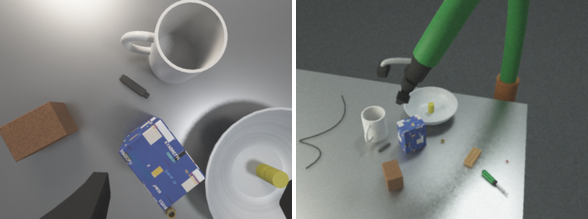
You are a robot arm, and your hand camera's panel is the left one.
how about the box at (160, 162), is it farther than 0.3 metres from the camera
no
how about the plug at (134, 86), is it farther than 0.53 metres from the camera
no
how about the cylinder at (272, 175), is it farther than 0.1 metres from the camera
yes
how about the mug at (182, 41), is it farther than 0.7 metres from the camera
no
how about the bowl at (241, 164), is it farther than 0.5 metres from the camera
no
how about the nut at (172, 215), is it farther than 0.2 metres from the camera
yes
